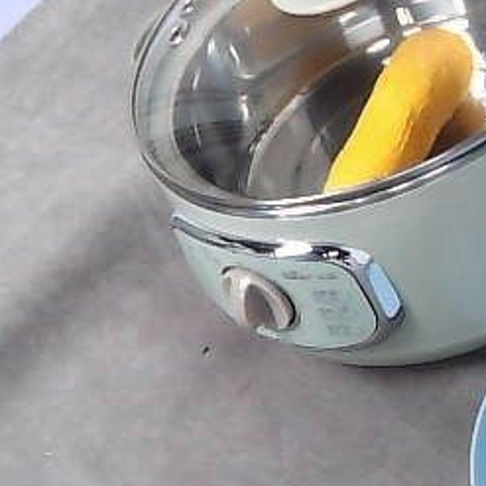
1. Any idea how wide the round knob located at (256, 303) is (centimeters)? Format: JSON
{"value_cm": 3.8}
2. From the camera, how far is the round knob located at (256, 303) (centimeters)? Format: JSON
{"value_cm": 41.0}
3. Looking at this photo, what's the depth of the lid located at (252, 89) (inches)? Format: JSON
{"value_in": 19.4}
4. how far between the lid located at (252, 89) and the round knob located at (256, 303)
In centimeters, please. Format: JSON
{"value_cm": 15.0}
